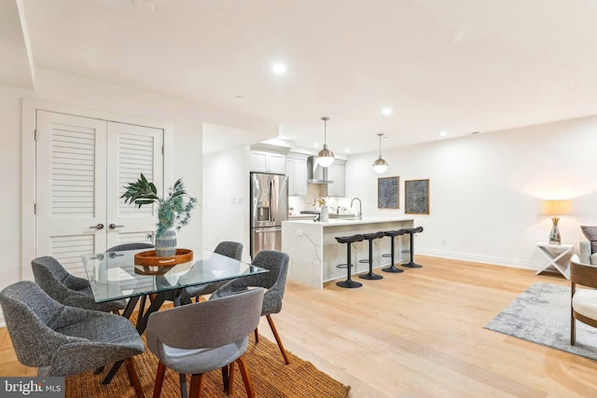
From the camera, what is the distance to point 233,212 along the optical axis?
5.97m

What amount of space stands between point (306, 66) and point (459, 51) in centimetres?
140

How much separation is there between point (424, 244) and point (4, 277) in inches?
273

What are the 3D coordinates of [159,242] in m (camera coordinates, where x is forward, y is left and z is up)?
(2.33, 1.10, -0.35)

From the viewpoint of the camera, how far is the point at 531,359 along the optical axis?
231 centimetres

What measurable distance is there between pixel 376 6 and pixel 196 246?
135 inches

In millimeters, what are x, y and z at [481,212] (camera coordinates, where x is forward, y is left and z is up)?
(5879, -3654, -260)

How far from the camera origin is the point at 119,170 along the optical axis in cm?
348

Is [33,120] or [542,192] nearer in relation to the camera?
[33,120]

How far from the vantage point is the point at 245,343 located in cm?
161

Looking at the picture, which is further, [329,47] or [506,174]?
[506,174]

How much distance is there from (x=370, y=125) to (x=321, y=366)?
4.08 m

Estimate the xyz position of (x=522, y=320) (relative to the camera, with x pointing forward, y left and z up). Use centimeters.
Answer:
(304, -231, -125)

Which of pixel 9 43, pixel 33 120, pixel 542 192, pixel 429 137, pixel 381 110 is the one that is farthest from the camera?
pixel 429 137

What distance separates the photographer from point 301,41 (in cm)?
249

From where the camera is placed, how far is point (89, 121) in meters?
3.29

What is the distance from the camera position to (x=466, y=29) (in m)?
2.31

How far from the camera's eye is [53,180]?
122 inches

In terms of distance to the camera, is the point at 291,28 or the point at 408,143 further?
the point at 408,143

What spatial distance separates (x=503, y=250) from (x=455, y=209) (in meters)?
1.14

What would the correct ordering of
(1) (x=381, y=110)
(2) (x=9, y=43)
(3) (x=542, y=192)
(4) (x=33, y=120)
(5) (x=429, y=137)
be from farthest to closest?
1. (5) (x=429, y=137)
2. (3) (x=542, y=192)
3. (1) (x=381, y=110)
4. (4) (x=33, y=120)
5. (2) (x=9, y=43)

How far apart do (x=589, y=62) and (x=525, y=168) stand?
2919 millimetres

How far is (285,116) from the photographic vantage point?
4.68 meters
